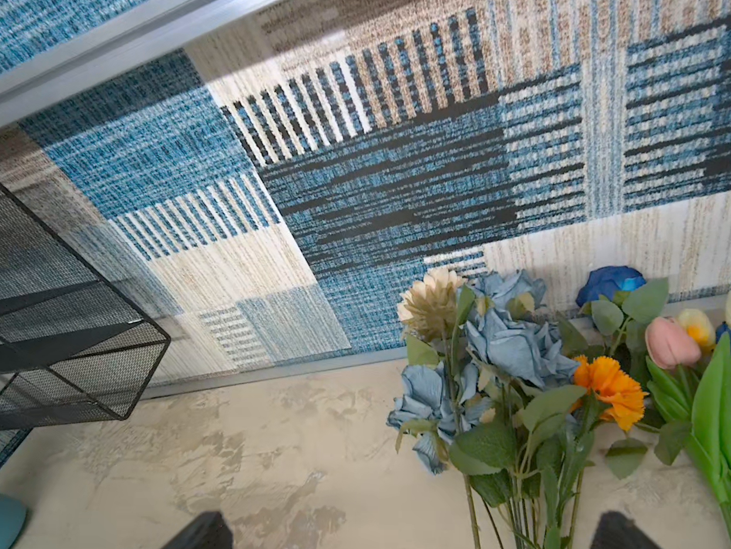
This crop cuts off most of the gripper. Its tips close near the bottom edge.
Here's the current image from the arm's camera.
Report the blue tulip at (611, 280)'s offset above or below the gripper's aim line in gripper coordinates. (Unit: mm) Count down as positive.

67

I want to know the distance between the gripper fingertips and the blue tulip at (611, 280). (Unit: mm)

389

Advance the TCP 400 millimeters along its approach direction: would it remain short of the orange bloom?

no

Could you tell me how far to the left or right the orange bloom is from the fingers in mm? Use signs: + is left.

-150

